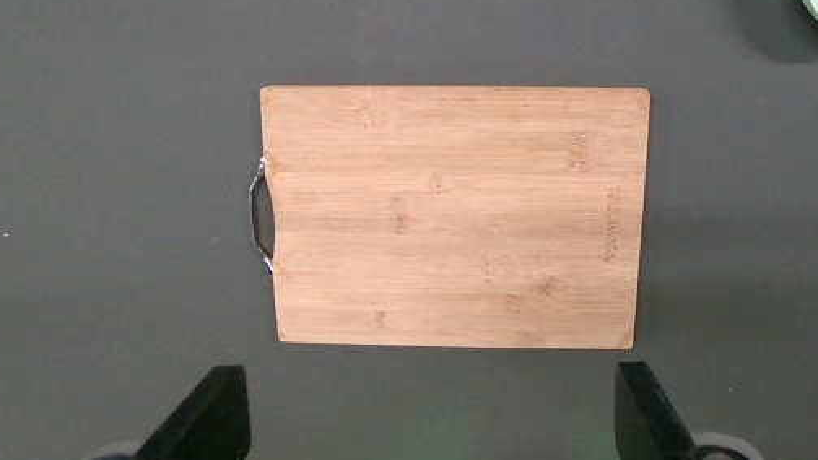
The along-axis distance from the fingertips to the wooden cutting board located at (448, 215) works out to 394 mm.
